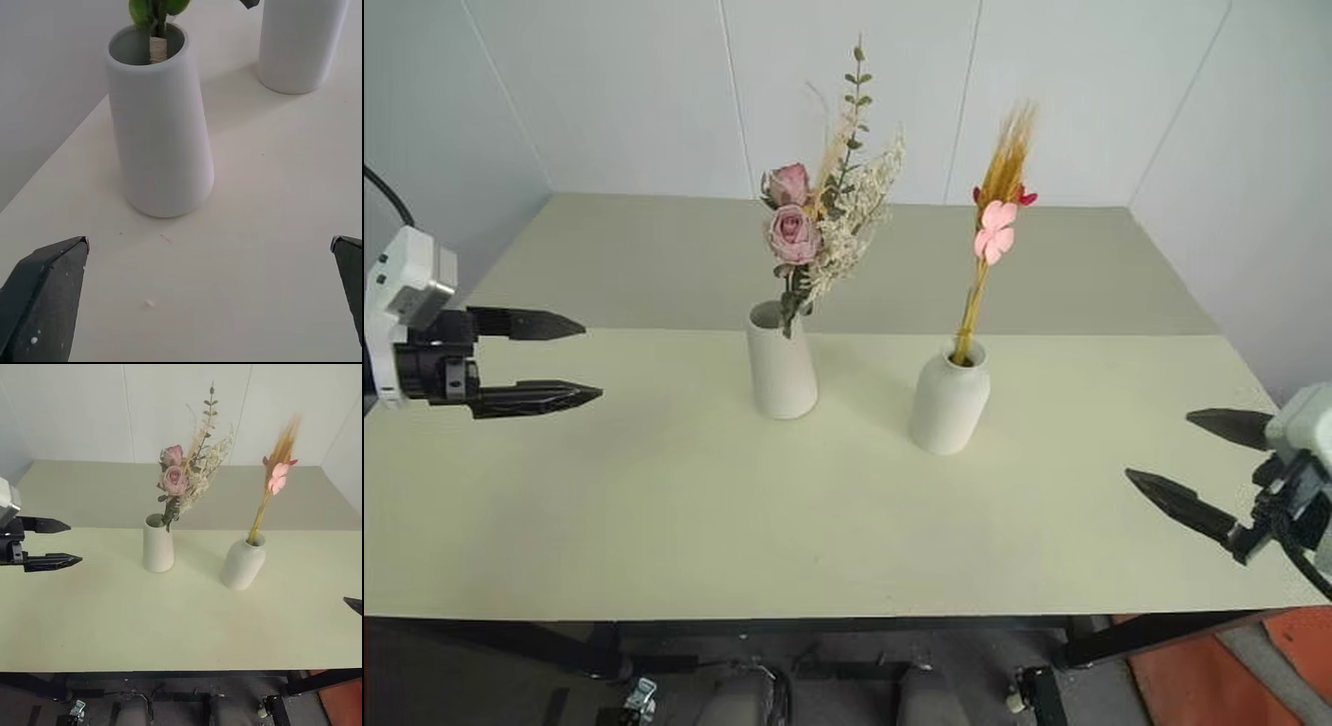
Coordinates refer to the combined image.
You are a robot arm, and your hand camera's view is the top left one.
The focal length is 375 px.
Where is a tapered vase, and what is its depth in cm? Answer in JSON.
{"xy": [160, 137], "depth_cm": 25.1}
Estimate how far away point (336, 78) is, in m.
0.399
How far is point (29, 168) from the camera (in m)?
0.375
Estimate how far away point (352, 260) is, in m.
0.093
